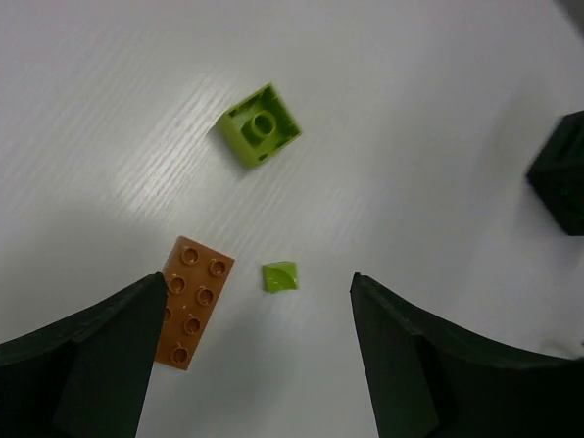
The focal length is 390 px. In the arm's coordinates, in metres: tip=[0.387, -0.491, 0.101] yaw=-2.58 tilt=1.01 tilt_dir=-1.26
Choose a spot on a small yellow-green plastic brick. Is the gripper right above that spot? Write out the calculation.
Small yellow-green plastic brick: at (258, 126)
Where the gripper would land: (219, 280)
Error right in the picture ≈ 0.019 m
Error up in the picture ≈ 0.084 m
Picture right, in the arm's axes = (cos(yaw), sin(yaw)) = (cos(-2.58), sin(-2.58)) = (-0.846, -0.533)
Picture up, in the arm's axes = (-sin(yaw), cos(yaw)) = (0.533, -0.846)
Move = error right × picture right + error up × picture up = 0.019 × (-0.846, -0.533) + 0.084 × (0.533, -0.846) = (0.029, -0.081) m
New position = tip + move = (0.387, -0.491) + (0.029, -0.081) = (0.416, -0.572) m
Distance to move = √(0.029² + (-0.081)²) = 0.086 m
Lined up (within 0.02 m)? 0.086 ≥ 0.02, so no
